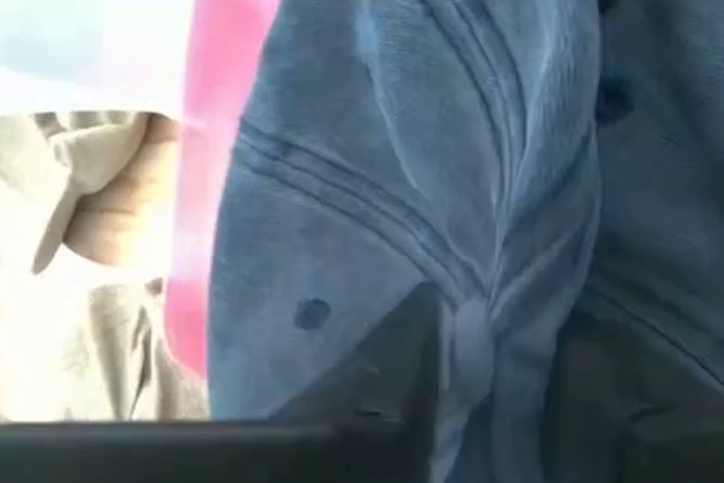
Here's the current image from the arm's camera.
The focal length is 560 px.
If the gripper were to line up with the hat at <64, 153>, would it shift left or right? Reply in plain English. With respect to the fingers, the hat at <64, 153> is located on the left.
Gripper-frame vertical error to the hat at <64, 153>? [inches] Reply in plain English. In the gripper's frame, the vertical correction needed to align with the hat at <64, 153> is 1.3 in down.
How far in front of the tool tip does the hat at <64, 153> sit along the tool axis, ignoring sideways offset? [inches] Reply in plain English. Measured along the approach axis, the fingertips are short of the hat at <64, 153> by 9.7 in.
